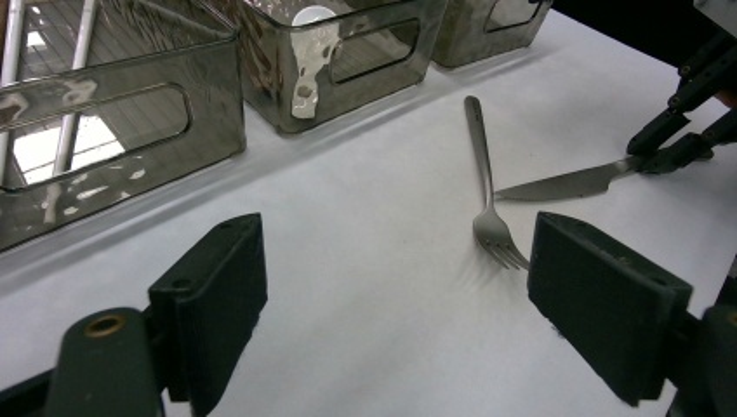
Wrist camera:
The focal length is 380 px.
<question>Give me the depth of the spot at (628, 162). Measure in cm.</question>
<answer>Roughly 30.2 cm</answer>
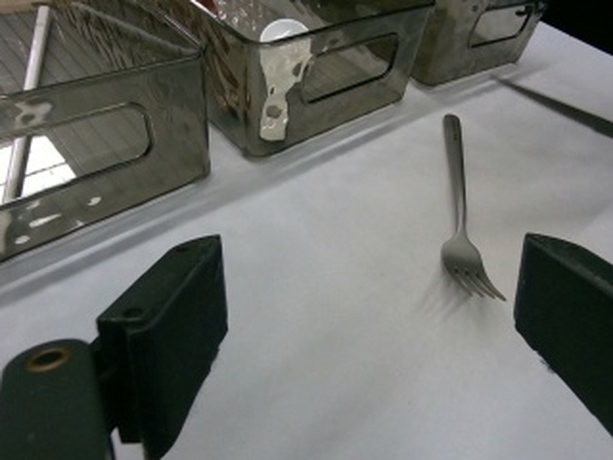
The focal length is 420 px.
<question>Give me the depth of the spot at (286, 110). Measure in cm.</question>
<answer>Roughly 24.6 cm</answer>
